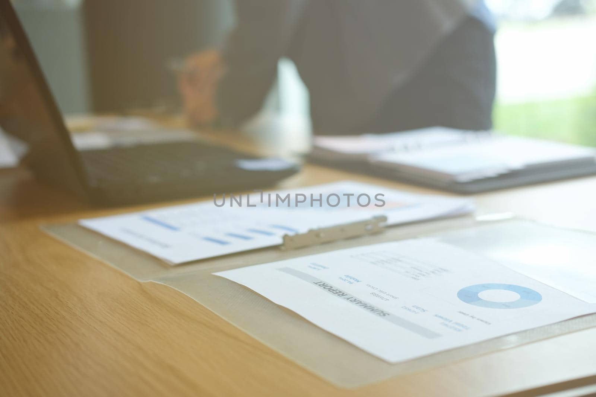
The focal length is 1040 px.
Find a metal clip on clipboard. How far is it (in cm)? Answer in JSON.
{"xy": [335, 233], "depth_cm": 96.1}
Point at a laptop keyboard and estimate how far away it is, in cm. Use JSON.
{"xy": [159, 162], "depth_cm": 126.2}
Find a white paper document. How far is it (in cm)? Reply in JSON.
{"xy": [264, 218], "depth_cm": 105.4}
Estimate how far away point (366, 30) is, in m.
1.690
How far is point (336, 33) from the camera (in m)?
1.711
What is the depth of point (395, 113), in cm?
175.0
